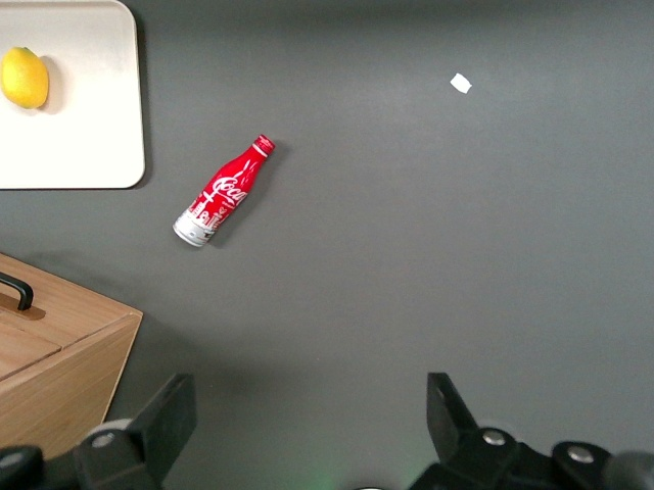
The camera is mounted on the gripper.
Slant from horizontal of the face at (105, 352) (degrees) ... 89
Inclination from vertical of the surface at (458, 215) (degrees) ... 90
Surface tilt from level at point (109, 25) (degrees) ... 1
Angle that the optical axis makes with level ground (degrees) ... 84
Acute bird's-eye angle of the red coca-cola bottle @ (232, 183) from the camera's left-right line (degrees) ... 48
